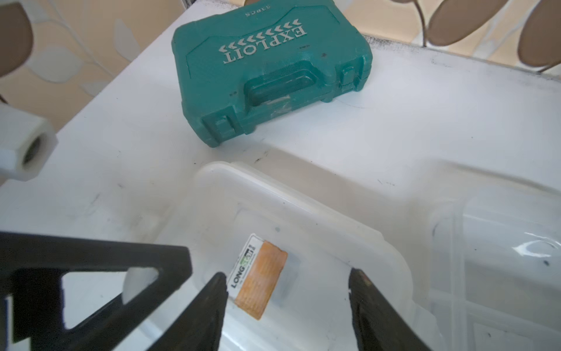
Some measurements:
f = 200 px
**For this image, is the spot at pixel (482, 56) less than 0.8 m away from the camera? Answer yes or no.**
Yes.

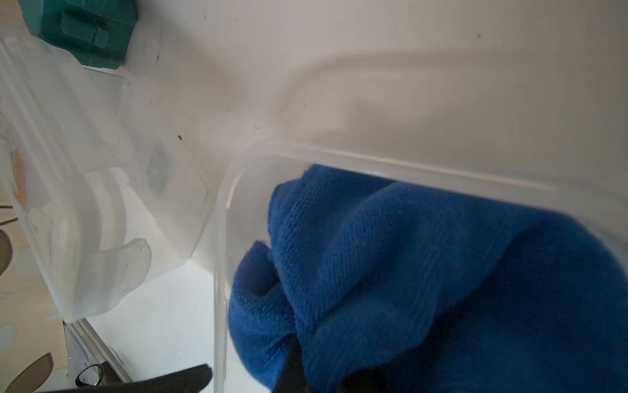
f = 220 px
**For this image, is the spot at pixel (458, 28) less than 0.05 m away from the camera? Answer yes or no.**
No.

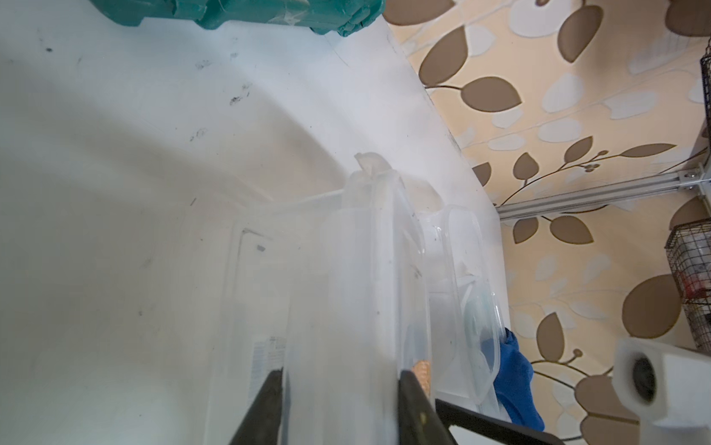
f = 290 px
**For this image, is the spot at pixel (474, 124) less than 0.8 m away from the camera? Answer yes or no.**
Yes.

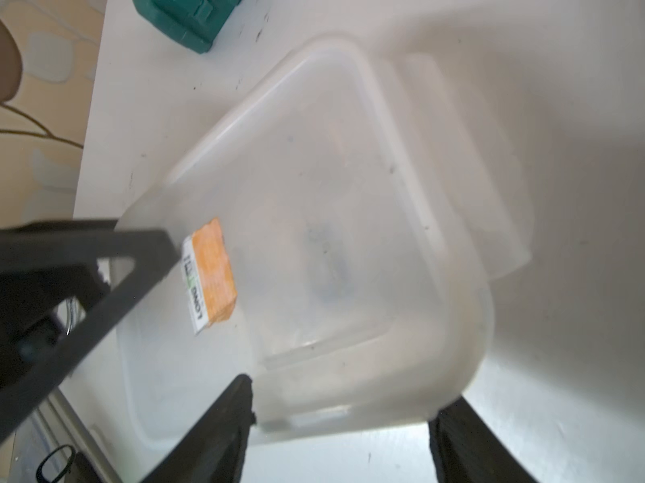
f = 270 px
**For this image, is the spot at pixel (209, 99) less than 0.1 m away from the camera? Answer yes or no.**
No.

